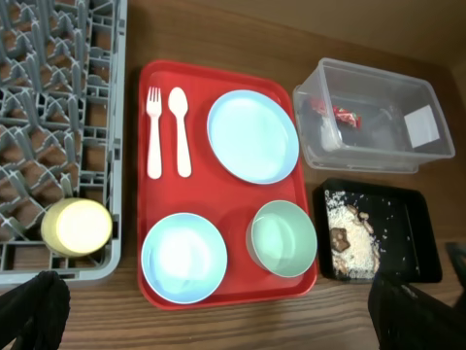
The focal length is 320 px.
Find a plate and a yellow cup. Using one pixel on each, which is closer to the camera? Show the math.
Plate: pixel (251, 130), depth ≈ 58.3 cm
Yellow cup: pixel (77, 223), depth ≈ 33.0 cm
Depths: 33.0 < 58.3
Closer: yellow cup
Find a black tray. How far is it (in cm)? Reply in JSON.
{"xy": [394, 205], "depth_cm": 66.0}
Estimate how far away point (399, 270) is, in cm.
61.0
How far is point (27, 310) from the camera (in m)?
0.077
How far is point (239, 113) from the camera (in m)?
0.584
